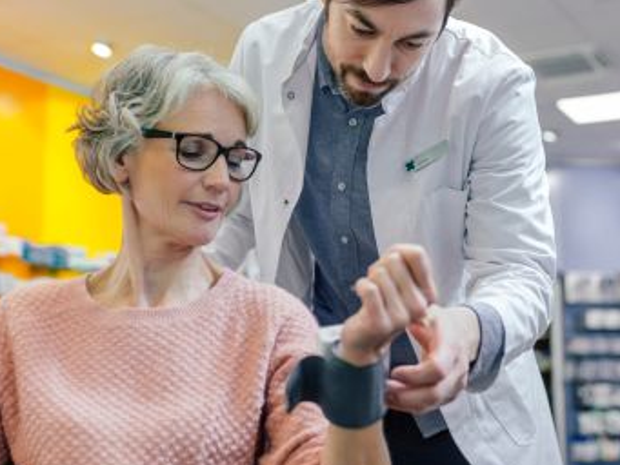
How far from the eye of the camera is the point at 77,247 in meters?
8.82

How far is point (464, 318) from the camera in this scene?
4.04 feet

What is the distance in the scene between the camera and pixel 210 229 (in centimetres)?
150

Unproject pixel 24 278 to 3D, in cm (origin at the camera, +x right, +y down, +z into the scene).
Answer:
(-229, 37, 832)

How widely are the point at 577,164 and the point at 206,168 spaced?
34.7 ft

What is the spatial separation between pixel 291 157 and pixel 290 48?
0.66 ft

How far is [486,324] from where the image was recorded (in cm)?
128

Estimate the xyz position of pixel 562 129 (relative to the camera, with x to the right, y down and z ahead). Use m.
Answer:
(2.49, -1.01, 10.28)

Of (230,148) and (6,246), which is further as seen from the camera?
(6,246)

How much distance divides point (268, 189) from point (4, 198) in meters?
6.96

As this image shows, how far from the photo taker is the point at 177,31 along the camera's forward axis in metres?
7.74

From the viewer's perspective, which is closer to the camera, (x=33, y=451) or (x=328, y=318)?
(x=33, y=451)

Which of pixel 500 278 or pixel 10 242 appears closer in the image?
pixel 500 278

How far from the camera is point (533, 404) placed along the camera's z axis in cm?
169

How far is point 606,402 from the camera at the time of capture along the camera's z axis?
36.2ft

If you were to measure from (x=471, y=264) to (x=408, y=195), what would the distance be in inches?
5.8

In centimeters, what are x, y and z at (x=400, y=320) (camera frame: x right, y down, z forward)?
(9, 8, 97)

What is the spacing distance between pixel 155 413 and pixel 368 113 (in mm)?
610

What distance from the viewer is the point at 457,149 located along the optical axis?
1639mm

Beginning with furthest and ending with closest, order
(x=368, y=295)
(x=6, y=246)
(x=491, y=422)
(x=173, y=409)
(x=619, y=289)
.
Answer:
(x=619, y=289), (x=6, y=246), (x=491, y=422), (x=173, y=409), (x=368, y=295)

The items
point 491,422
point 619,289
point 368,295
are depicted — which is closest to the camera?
point 368,295

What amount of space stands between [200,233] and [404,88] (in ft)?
1.38

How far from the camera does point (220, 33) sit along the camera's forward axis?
7.79 meters
